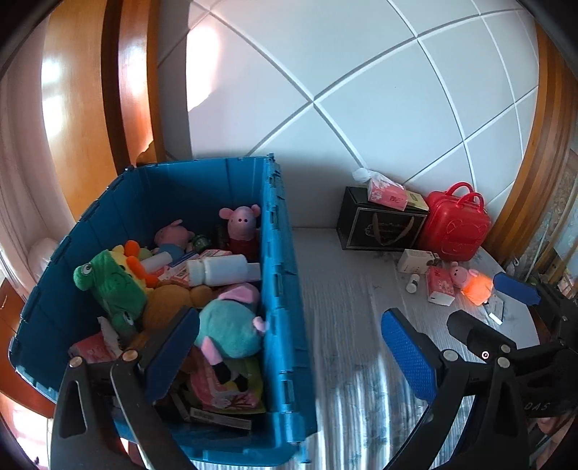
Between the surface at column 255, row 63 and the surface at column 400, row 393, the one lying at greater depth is the surface at column 255, row 63.
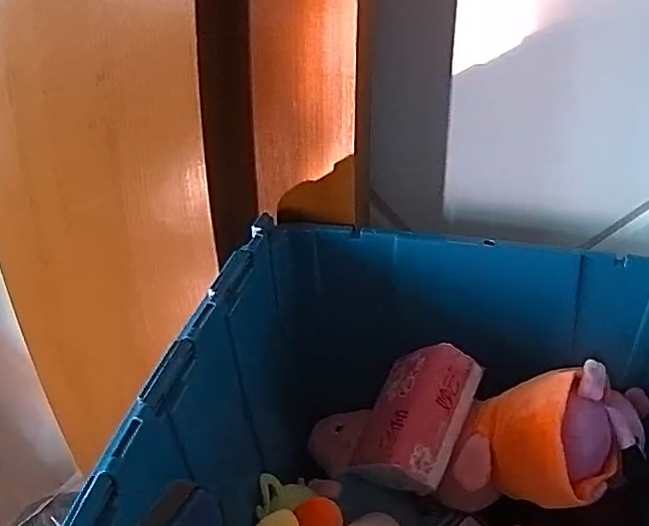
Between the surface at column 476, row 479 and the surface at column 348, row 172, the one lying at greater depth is the surface at column 348, row 172.
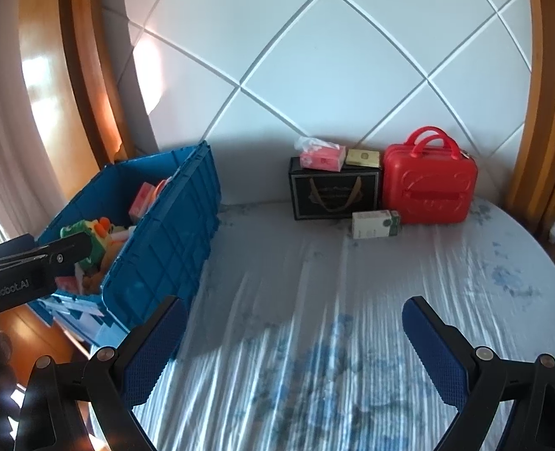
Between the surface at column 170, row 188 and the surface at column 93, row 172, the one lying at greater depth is the surface at column 93, row 172.
